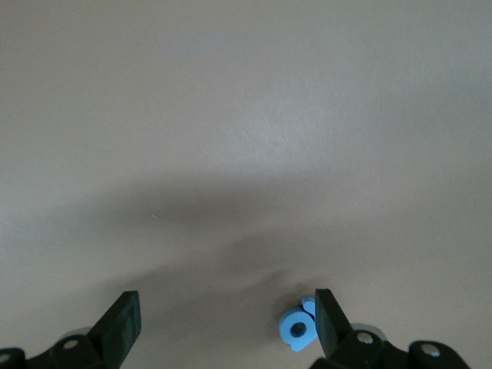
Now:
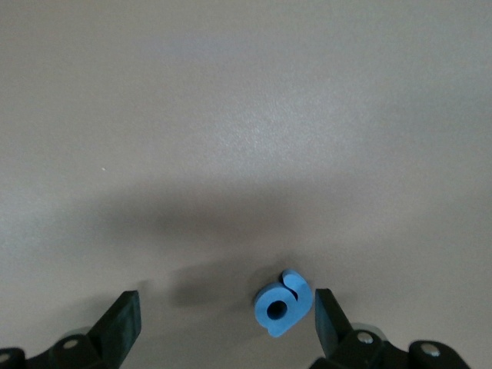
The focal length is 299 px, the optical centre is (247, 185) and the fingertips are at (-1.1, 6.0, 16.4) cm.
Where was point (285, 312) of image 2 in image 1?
[305, 331]
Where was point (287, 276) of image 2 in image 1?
[307, 302]
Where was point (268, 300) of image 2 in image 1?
[291, 321]
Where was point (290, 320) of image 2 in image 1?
[308, 338]
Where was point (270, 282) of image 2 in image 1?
[291, 306]
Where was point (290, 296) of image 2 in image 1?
[308, 319]
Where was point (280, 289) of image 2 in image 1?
[300, 313]
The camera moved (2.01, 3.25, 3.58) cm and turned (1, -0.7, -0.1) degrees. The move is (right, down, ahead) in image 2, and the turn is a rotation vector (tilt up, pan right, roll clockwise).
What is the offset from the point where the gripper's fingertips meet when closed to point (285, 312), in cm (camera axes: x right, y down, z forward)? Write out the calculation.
In image 1: (305, 331)
Lens distortion: small
Corrected for the turn = (305, 331) rotated by (-1, 0.7, 0.1) degrees = (309, 338)
Disparity in y = 338 - 312 = 26 px
Pixels from centre = 338 - 185 = 153 px
Depth = (focal length * move down - pixels from centre * move ahead) / disparity = (299 * 3.25 - 153 * 3.58) / 26 = (971.75 - 547.74) / 26 = 424.01 / 26 = 16.3 cm
Right of the camera = (x - centre x) * depth / focal length = (285 - 247) * 16.3 / 299 = 2.1 cm
Down from the camera = (y - centre y) * depth / focal length = (312 - 185) * 16.3 / 299 = 6.9 cm
From the fingertips = (right, down, depth) - fingertips = (2.1, 6.9, 16.3) - (-1.1, 6.0, 16.4) = (3.2, 0.9, -0.1) cm
Would the fingertips close on that exact spot? maybe
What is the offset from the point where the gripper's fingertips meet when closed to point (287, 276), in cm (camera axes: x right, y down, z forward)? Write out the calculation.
In image 1: (307, 302)
Lens distortion: small
Corrected for the turn = (307, 302) rotated by (-1, 0.7, 0.1) degrees = (311, 308)
Disparity in y = 308 - 276 = 32 px
Pixels from centre = 308 - 185 = 123 px
Depth = (focal length * move down - pixels from centre * move ahead) / disparity = (299 * 3.25 - 123 * 3.58) / 32 = (971.75 - 440.34) / 32 = 531.41 / 32 = 16.6 cm
Right of the camera = (x - centre x) * depth / focal length = (287 - 247) * 16.6 / 299 = 2.2 cm
Down from the camera = (y - centre y) * depth / focal length = (276 - 185) * 16.6 / 299 = 5.1 cm
From the fingertips = (right, down, depth) - fingertips = (2.2, 5.1, 16.6) - (-1.1, 6.0, 16.4) = (3.3, -0.9, 0.2) cm
Would the fingertips close on that exact spot? maybe
